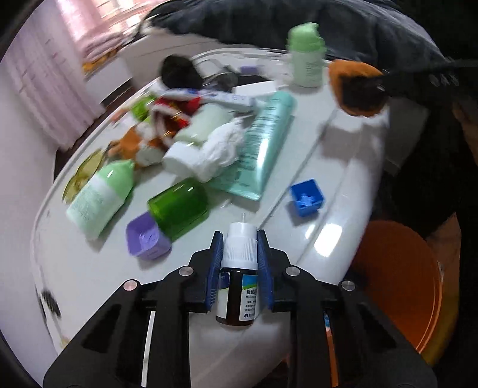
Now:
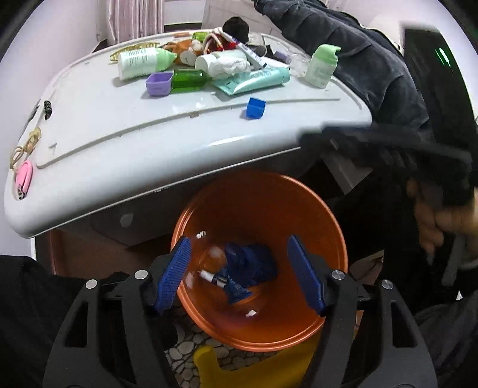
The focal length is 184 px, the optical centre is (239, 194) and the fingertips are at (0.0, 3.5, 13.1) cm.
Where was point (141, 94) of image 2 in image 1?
[136, 261]
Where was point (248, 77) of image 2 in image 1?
[255, 146]
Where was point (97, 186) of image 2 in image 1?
out of view
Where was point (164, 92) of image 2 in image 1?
[162, 249]
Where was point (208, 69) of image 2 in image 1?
[197, 175]
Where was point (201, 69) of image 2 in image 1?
[185, 178]
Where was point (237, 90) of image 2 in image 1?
[260, 181]
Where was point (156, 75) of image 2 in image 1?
[132, 225]
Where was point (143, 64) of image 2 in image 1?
[102, 209]
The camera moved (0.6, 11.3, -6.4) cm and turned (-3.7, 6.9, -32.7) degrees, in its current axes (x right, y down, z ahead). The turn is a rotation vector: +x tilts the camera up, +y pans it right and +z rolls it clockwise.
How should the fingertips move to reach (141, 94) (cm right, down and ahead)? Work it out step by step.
In image 1: (136, 261)
Lens distortion: too large to triangulate
Depth ≈ 18.6 cm
Right of the camera ≈ -12.6 cm
Down from the camera ≈ -12.8 cm
From the fingertips = (right, down, depth) - fingertips = (-12.6, -12.8, 18.6) - (0.0, 3.5, 13.1) = (-12.6, -16.3, 5.5) cm
If I closed now, would that point be between the fingertips? no
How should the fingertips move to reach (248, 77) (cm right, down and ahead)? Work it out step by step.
In image 1: (255, 146)
Lens distortion: too large to triangulate
Depth ≈ 20.8 cm
Right of the camera ≈ 1.1 cm
Down from the camera ≈ -15.4 cm
From the fingertips = (right, down, depth) - fingertips = (1.1, -15.4, 20.8) - (0.0, 3.5, 13.1) = (1.1, -18.9, 7.7) cm
If I closed now, would that point be between the fingertips? no
